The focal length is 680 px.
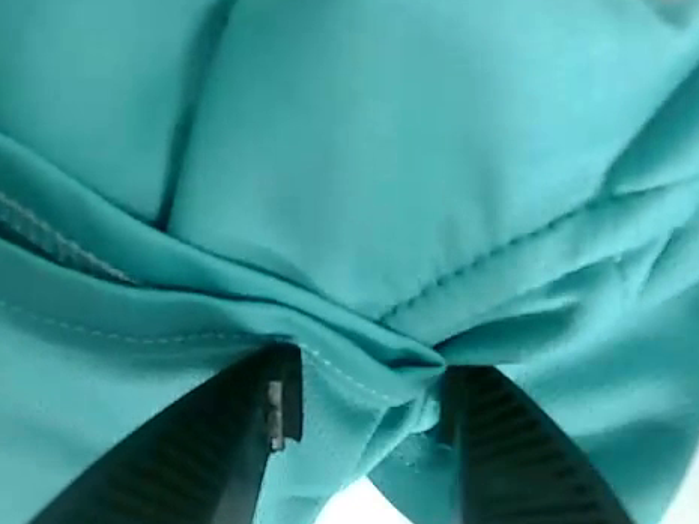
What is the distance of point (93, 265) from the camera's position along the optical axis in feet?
0.411

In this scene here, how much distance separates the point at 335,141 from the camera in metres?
0.112

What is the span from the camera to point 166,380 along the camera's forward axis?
0.444 ft

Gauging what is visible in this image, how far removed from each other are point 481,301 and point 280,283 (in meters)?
0.036

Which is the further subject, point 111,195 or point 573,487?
point 111,195

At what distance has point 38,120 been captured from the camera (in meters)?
0.110

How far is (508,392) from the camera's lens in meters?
0.113

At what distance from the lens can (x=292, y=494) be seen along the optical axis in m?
0.145

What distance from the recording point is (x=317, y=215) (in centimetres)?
11.8

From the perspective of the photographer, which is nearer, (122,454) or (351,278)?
(122,454)

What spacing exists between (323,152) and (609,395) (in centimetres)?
7.2

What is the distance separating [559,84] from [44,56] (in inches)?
3.15

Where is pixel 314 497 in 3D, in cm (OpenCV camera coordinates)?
(-0.7, 5.0, 14.5)

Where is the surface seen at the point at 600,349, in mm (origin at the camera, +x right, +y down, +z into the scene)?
(47, 16, 130)

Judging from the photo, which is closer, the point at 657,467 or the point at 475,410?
the point at 475,410

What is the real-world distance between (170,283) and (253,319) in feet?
0.055

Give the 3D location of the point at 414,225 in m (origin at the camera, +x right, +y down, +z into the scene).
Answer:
(0.011, -0.006, 0.118)

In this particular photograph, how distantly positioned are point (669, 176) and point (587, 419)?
51 mm

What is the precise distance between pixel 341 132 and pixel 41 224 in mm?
57

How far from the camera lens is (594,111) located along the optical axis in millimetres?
108

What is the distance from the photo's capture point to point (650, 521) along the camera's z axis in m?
0.140
